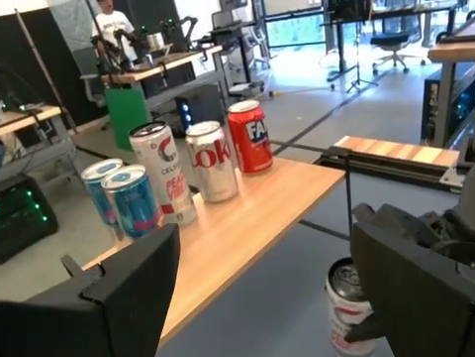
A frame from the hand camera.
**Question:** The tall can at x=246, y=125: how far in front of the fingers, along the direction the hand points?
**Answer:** roughly 40.6 cm

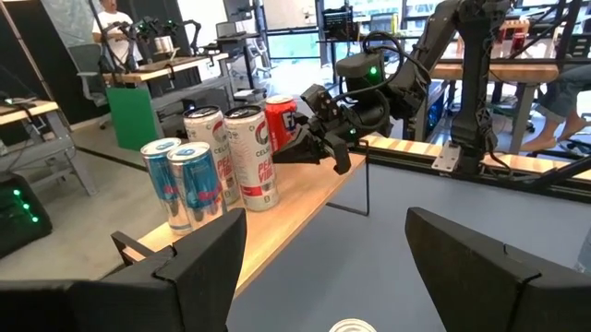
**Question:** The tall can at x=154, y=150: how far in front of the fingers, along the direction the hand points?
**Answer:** roughly 25.4 cm

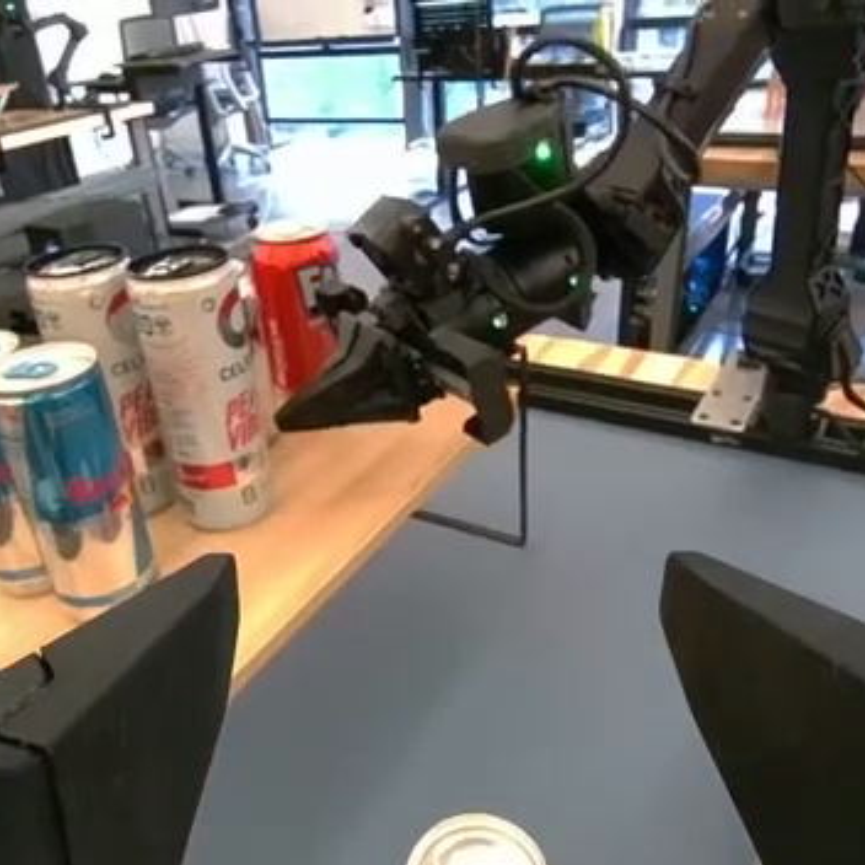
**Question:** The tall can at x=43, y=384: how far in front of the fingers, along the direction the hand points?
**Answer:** roughly 22.6 cm

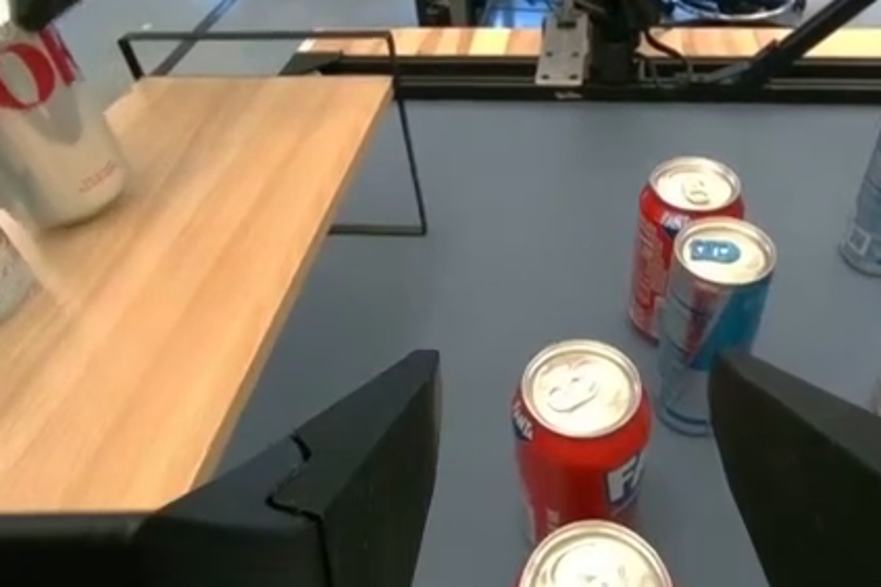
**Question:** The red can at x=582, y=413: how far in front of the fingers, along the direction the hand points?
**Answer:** roughly 16.5 cm

